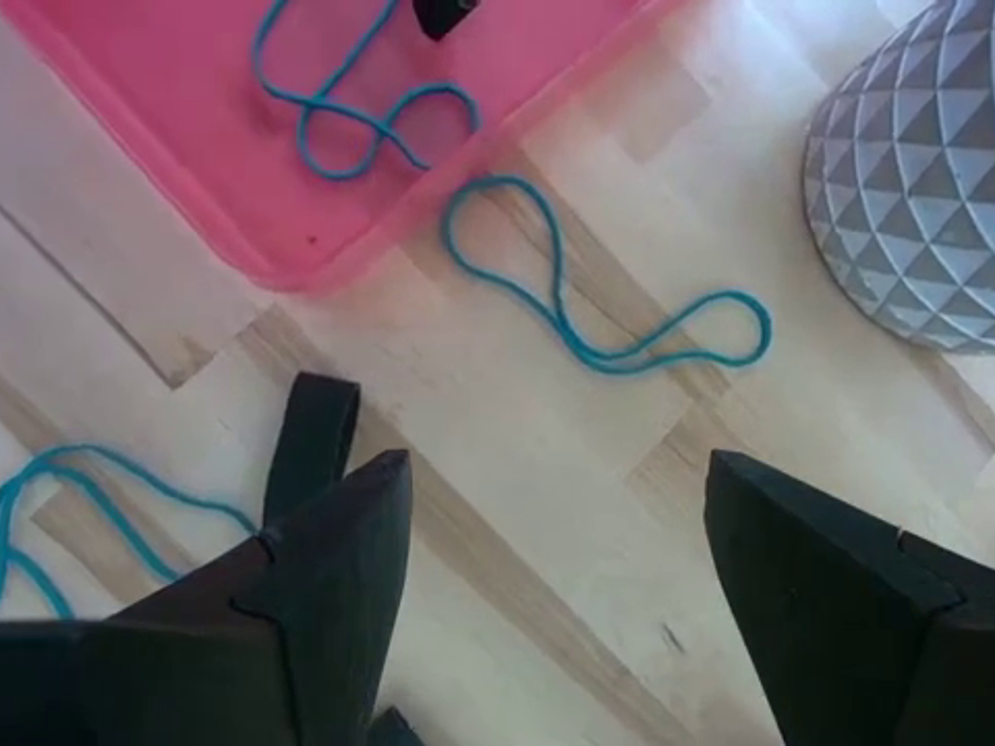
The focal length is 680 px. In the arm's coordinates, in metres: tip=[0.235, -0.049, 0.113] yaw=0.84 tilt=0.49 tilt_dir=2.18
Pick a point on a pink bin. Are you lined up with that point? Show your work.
Pink bin: at (150, 54)
Where the gripper would land: (495, 466)
Offset right in the image ≈ -0.121 m
Offset up in the image ≈ 0.141 m
Image right, in the arm's axes = (cos(yaw), sin(yaw)) = (cos(0.84), sin(0.84)) = (0.667, 0.745)
Image up, in the arm's axes = (-sin(yaw), cos(yaw)) = (-0.745, 0.667)
Move = offset right × image right + offset up × image up = -0.121 × (0.667, 0.745) + 0.141 × (-0.745, 0.667) = (-0.186, 0.004) m
Target = tip + move = (0.235, -0.049) + (-0.186, 0.004) = (0.049, -0.045) m
Length of the move = √((-0.186)² + 0.004²) = 0.186 m
Lined up (within 0.02 m)? 0.186 ≥ 0.02, so no
